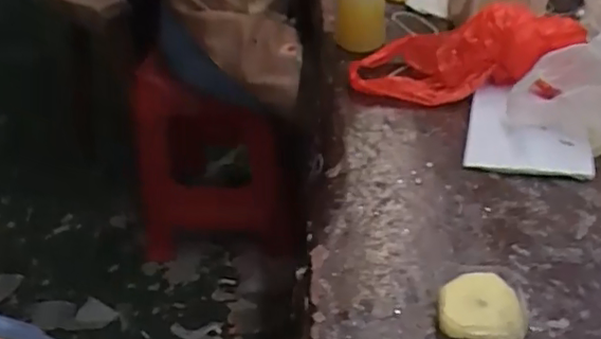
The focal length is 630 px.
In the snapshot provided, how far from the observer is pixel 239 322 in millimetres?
1417

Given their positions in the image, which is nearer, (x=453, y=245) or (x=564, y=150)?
(x=453, y=245)

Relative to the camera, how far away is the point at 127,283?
5.047ft

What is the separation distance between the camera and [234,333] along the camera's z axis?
1394 mm

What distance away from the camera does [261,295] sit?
149.7cm

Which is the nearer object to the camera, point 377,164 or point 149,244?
point 377,164

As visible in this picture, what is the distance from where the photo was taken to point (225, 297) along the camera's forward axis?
1486 millimetres

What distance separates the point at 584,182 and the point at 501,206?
9.7 cm

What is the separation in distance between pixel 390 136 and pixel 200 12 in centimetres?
69.6

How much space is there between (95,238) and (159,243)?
17.6 centimetres

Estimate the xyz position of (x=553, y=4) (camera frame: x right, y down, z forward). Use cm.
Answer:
(41.3, -26.9, 101.2)

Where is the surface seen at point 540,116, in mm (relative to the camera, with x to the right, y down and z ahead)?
(258, -58, 663)

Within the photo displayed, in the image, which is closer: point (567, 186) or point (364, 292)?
point (364, 292)

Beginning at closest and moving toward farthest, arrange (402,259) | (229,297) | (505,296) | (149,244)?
(505,296), (402,259), (229,297), (149,244)

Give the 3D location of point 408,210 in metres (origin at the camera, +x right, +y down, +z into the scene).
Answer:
(0.101, 0.038, 0.582)

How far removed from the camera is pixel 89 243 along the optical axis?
1672 millimetres

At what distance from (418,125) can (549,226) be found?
0.657ft

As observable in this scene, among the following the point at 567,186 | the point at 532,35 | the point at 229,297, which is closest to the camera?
the point at 567,186

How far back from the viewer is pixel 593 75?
0.642 m

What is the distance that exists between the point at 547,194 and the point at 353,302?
9.44 inches

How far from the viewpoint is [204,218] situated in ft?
5.171

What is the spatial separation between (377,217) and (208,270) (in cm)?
104.8

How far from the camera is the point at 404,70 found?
813mm
